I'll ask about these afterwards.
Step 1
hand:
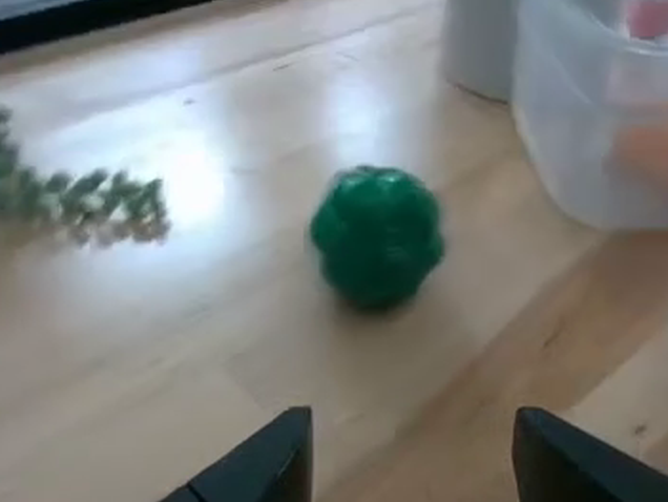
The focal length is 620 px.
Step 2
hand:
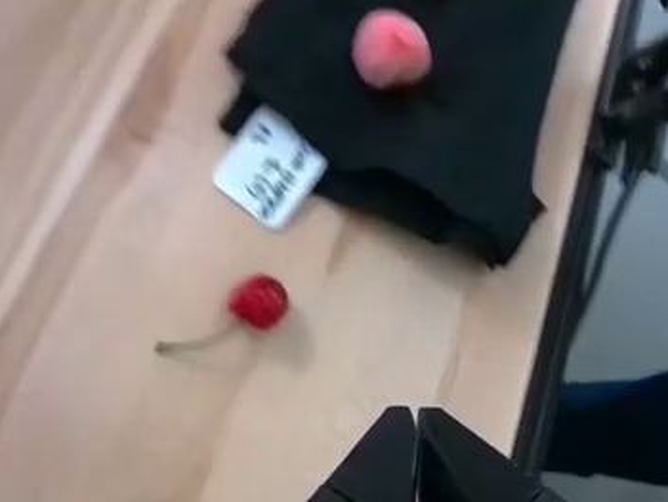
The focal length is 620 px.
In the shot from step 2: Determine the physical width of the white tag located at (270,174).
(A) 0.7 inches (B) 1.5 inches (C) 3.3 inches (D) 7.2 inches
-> (B) 1.5 inches
